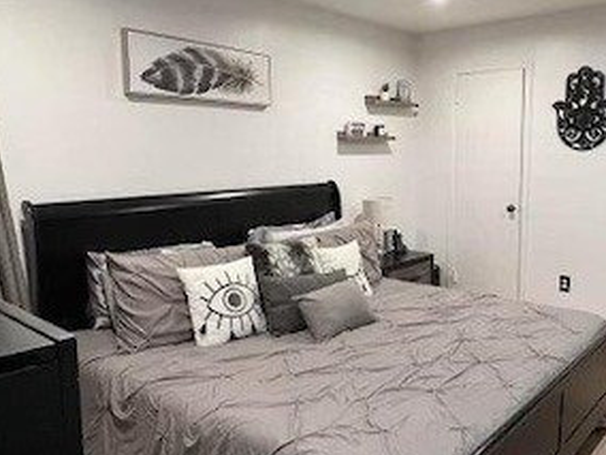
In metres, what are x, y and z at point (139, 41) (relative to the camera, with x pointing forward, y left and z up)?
(3.20, 0.82, 0.98)

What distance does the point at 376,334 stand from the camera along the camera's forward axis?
2669 mm

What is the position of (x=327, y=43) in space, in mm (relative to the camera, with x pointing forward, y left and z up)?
(4182, -205, 1331)

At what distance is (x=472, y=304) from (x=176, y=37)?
2206 millimetres

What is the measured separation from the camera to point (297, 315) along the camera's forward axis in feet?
9.14

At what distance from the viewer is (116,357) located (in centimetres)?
254

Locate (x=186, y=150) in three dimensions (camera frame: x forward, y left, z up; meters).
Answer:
(3.49, 0.64, 0.45)

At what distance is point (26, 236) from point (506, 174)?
3330 millimetres

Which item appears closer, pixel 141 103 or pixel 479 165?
pixel 141 103

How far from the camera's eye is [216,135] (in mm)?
3623

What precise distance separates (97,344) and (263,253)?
83 cm

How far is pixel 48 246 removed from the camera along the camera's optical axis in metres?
2.95

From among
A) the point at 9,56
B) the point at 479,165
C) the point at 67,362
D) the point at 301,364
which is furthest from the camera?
the point at 479,165

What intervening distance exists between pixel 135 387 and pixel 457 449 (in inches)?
48.6

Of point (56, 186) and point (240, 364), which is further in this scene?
point (56, 186)

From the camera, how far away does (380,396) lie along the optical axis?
2009 millimetres

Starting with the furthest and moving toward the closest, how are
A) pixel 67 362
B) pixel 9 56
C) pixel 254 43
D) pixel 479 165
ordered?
1. pixel 479 165
2. pixel 254 43
3. pixel 9 56
4. pixel 67 362

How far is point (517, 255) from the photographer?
4.49 metres

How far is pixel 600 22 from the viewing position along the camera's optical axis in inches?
149

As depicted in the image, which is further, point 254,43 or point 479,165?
point 479,165

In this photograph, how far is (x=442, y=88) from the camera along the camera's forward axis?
15.8 ft

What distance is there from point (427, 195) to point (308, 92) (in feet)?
5.29

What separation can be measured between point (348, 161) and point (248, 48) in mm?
1184
